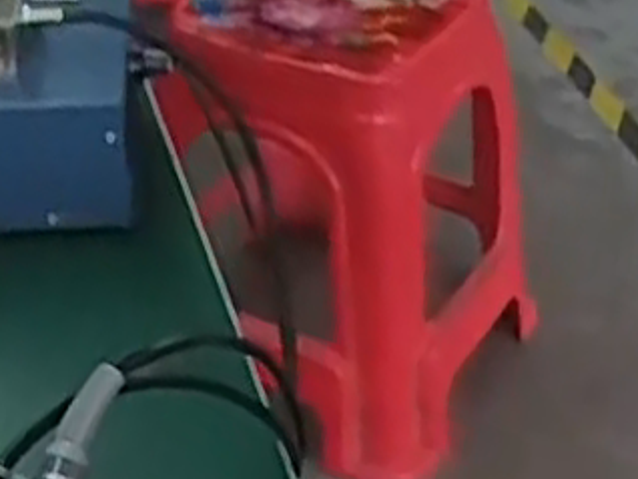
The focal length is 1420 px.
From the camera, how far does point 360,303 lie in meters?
1.430

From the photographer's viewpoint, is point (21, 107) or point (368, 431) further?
point (368, 431)

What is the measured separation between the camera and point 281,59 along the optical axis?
136.0 centimetres

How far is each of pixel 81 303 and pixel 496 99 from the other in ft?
3.027

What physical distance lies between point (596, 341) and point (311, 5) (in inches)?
21.62

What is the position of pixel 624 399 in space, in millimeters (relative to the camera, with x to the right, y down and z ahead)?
(337, 177, 1593)

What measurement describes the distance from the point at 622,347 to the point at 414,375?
1.031 feet

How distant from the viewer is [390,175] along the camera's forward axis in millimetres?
1379

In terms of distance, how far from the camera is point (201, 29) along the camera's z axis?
4.613 feet

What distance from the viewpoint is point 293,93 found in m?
1.364

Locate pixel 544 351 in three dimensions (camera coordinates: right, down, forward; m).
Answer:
(0.258, 0.129, 1.648)

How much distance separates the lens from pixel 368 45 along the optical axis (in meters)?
1.368

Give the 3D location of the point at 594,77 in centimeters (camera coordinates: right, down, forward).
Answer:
(42.8, -25.3, 223.7)

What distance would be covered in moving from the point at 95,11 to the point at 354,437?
97.2 centimetres

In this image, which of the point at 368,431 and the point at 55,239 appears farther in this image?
the point at 368,431

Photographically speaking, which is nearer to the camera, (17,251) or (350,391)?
(17,251)

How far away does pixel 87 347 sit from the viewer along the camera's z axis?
627 millimetres

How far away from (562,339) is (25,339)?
3.697 ft

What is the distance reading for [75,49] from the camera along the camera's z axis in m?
0.612

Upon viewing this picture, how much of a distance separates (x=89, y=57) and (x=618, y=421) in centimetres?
107.6

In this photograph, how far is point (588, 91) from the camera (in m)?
2.228
